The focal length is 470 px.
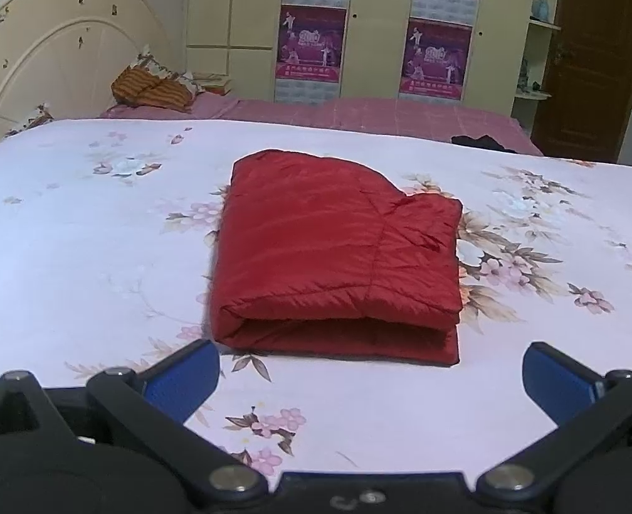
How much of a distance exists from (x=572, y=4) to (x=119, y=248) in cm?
338.8

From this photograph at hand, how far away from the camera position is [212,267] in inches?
19.78

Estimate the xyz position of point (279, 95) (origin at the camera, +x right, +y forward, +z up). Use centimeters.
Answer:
(-24.0, 273.5, 97.6)

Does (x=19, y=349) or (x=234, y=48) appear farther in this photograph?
(x=234, y=48)

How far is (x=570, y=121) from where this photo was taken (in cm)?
306.9

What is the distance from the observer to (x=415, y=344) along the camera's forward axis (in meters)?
0.388

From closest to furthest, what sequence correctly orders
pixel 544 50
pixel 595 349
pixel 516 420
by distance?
1. pixel 516 420
2. pixel 595 349
3. pixel 544 50

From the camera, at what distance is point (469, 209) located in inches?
26.15

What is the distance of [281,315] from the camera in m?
0.374

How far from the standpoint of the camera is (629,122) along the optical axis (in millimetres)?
3018

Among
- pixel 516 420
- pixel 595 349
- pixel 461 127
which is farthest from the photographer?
pixel 461 127

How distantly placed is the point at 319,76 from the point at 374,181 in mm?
2338

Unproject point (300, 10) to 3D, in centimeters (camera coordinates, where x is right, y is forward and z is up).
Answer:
(-12.7, 245.6, 142.1)

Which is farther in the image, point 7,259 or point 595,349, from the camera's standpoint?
point 7,259

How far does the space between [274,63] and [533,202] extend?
90.15 inches

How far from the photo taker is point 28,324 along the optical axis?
39.1 centimetres

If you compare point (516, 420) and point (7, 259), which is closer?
point (516, 420)

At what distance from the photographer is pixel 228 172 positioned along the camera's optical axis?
71.1 centimetres

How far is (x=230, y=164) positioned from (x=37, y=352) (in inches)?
18.10

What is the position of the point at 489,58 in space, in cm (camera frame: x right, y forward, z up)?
(102.2, 249.3, 120.0)

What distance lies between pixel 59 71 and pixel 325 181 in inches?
54.85

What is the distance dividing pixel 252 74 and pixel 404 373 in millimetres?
2631

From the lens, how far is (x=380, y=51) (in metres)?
2.546
